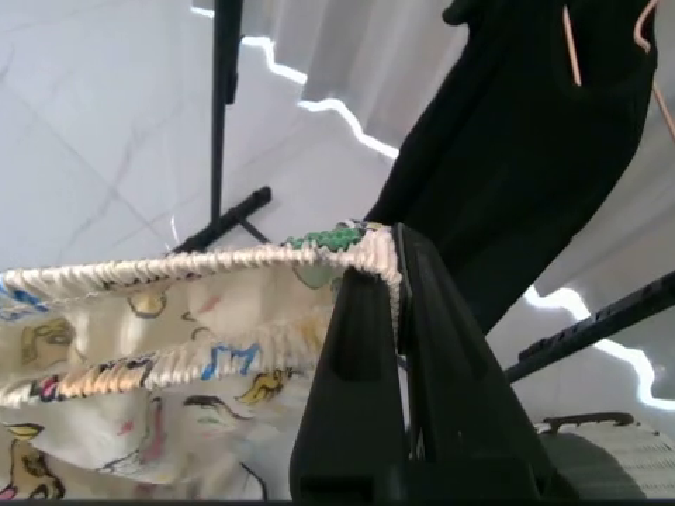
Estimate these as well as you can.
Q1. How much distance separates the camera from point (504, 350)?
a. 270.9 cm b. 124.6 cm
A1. b. 124.6 cm

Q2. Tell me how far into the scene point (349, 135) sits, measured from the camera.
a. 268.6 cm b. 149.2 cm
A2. b. 149.2 cm

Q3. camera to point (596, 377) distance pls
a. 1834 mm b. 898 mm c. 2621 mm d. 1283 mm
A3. d. 1283 mm

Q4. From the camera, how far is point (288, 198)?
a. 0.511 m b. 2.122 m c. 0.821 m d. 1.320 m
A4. d. 1.320 m

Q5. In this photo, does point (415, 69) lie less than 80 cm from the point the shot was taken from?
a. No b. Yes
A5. a. No

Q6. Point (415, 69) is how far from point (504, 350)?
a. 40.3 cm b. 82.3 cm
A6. b. 82.3 cm

